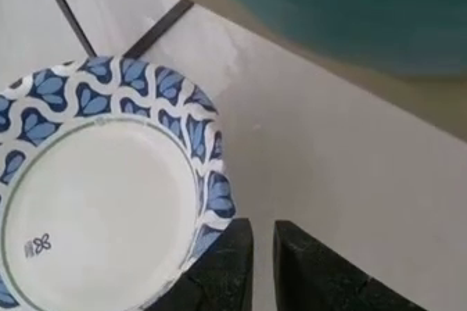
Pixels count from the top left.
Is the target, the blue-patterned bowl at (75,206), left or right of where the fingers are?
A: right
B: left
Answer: B
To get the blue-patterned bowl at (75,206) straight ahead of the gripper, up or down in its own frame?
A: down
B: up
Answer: A
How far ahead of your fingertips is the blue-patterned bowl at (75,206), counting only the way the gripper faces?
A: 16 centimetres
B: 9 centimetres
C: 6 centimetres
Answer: A
